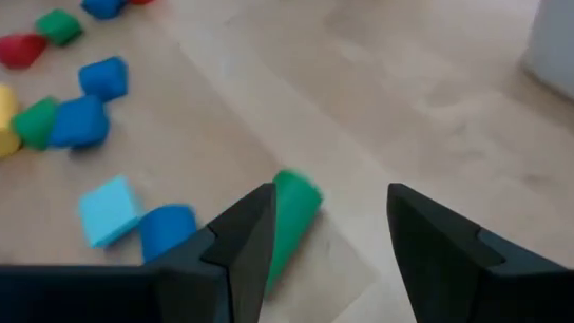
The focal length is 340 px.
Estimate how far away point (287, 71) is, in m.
0.267
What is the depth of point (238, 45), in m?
0.295
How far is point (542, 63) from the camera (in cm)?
21.4
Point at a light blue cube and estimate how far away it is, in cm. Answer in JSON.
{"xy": [111, 209], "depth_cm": 19.9}
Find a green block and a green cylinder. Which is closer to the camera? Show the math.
Green block: at (34, 120), depth ~ 25.2 cm
Green cylinder: at (299, 193), depth ~ 17.6 cm
Comparison: 17.6 < 25.2
Closer: green cylinder
